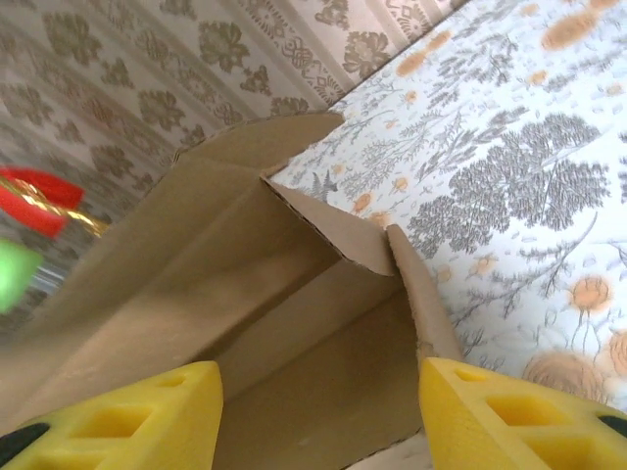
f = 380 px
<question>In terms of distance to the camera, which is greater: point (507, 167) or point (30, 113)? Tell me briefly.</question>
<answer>In this photo, of point (507, 167) and point (30, 113), the more distant one is point (30, 113).</answer>
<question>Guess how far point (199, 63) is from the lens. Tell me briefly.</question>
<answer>The camera is separated from point (199, 63) by 526 millimeters.</answer>
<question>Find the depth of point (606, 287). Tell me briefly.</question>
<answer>Point (606, 287) appears at a camera distance of 213 millimeters.</answer>
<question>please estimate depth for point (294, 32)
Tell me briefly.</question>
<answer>In camera coordinates, point (294, 32) has a depth of 502 millimeters.</answer>
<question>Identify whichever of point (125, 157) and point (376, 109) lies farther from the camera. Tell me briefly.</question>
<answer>Seen from the camera, of point (125, 157) and point (376, 109) the further one is point (125, 157).</answer>
